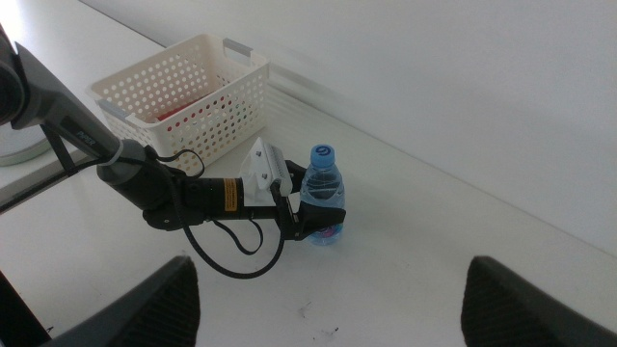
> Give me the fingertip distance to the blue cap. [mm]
431 mm
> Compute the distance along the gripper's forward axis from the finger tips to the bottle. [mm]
417 mm
